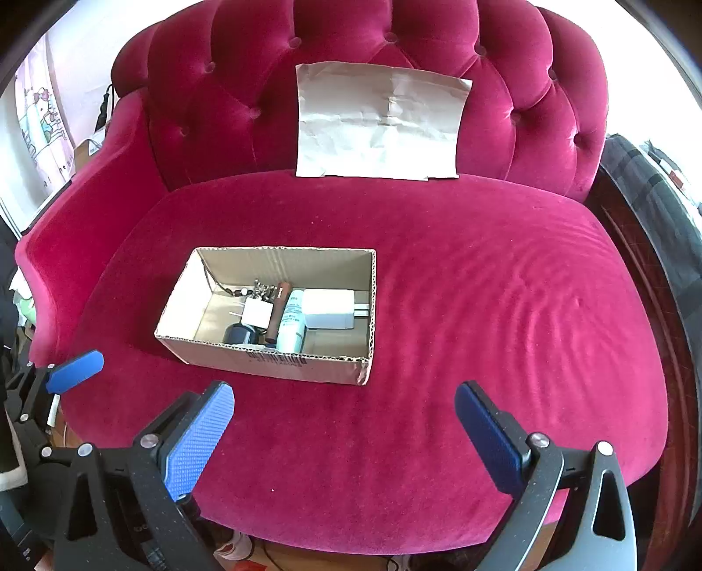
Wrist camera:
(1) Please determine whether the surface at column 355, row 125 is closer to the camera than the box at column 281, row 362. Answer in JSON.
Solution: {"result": false}
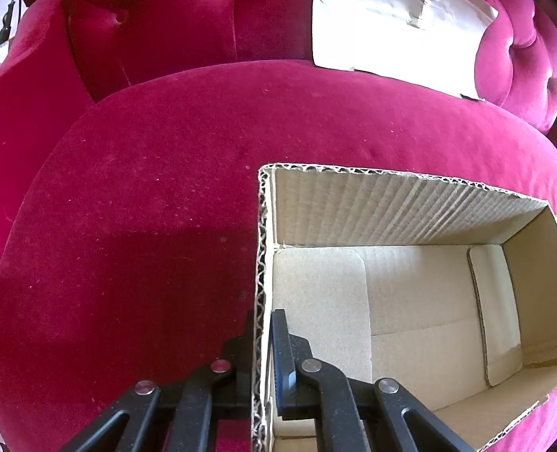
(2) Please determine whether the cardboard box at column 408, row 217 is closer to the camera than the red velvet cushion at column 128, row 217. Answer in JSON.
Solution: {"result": true}
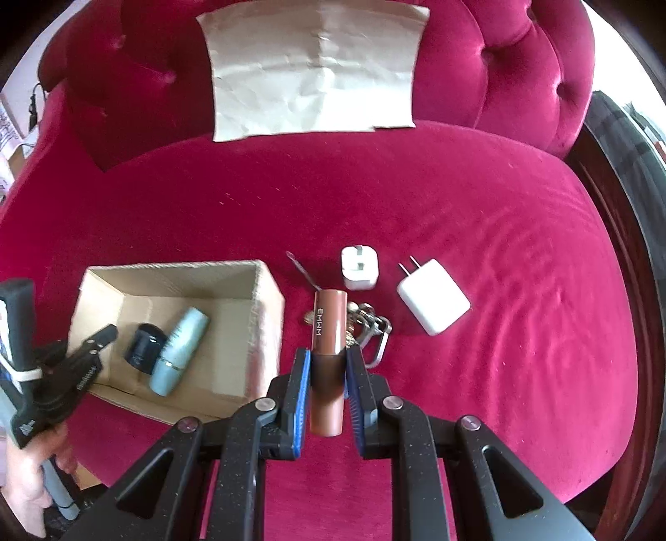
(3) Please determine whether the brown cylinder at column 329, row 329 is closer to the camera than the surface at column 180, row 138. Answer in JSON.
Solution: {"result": true}
